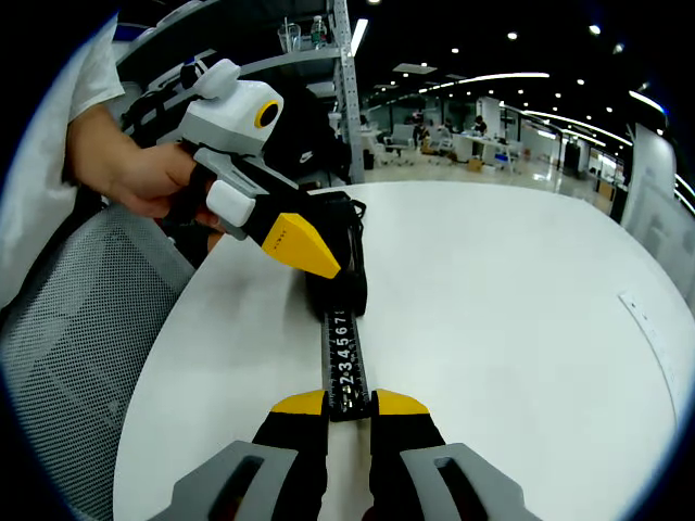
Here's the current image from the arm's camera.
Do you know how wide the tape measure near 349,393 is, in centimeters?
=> 2.1 centimeters
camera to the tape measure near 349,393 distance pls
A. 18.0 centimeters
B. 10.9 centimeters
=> B
